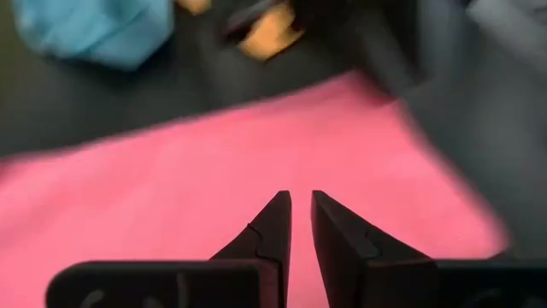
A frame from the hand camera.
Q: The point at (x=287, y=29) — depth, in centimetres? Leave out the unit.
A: 26.4
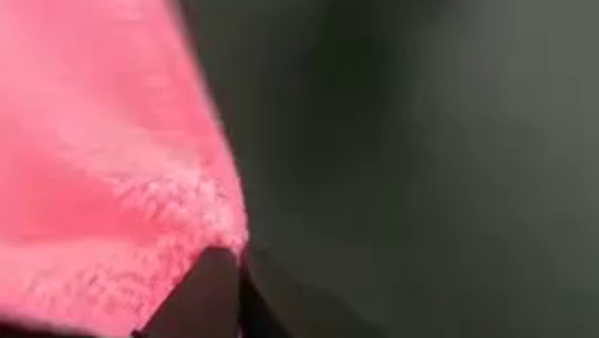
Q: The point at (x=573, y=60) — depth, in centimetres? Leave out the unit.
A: 30.0
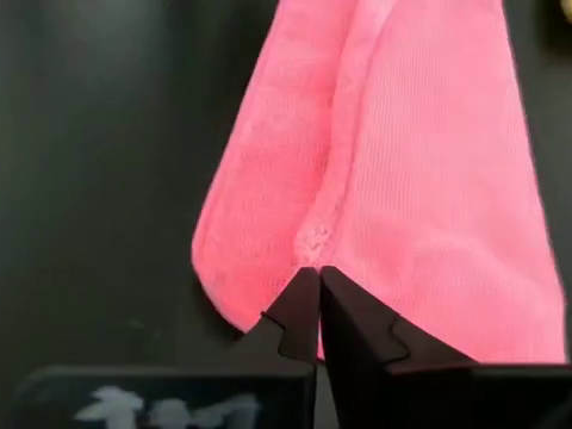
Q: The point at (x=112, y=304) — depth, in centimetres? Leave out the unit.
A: 14.4
